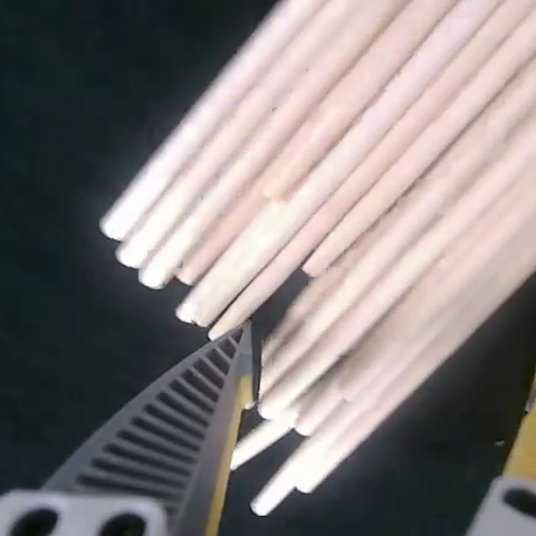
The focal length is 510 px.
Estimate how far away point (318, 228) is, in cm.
11.0
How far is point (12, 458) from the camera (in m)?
0.142
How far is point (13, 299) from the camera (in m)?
0.125
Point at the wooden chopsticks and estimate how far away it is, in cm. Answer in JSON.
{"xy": [417, 201], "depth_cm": 10.5}
